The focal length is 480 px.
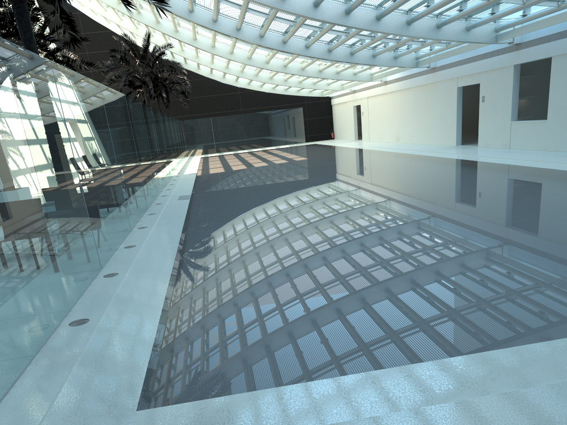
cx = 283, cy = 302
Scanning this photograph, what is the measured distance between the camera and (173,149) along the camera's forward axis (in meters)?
23.5

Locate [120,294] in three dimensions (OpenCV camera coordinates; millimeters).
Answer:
(-1901, -95, 5628)

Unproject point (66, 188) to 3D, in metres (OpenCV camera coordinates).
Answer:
(-2.56, -1.34, 5.69)

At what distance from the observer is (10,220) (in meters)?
4.04

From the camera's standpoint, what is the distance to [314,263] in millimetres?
6050

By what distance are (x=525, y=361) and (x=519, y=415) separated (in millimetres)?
718

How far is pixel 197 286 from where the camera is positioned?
18.6 feet

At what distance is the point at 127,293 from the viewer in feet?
18.5

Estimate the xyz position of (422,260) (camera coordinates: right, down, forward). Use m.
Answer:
(1.64, -0.50, 5.70)

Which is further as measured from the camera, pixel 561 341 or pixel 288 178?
pixel 288 178

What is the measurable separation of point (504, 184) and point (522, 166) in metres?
2.80

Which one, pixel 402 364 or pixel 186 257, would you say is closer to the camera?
pixel 402 364

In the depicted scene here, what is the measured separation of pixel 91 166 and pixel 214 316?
3793 mm

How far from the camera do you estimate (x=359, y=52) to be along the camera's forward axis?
66.2 ft

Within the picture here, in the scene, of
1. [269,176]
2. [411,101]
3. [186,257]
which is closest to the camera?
[186,257]

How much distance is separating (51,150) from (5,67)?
1.03m

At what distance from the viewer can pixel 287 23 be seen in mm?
16830

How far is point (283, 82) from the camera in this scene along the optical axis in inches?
1235

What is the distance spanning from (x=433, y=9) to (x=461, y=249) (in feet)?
33.0

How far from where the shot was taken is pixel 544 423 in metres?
2.57

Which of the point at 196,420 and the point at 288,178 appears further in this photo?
the point at 288,178

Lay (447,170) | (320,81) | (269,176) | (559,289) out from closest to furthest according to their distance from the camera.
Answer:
(559,289) < (447,170) < (269,176) < (320,81)

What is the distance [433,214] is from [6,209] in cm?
632
